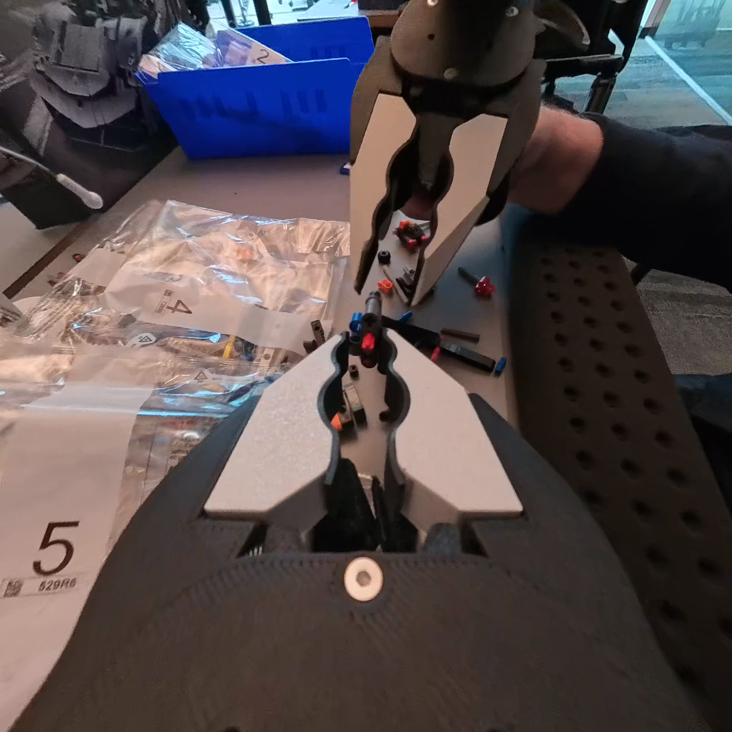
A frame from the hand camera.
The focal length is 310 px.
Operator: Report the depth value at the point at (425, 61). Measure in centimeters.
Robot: 15.7 cm from the camera.
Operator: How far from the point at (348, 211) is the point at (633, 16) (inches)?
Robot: 80.3 in or so.
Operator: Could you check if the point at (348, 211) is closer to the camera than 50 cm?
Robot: yes
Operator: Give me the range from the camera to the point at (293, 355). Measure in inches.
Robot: I'd say 9.8 in.
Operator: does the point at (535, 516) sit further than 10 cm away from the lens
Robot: no
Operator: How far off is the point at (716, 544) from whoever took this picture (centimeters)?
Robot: Maybe 15.0 cm.
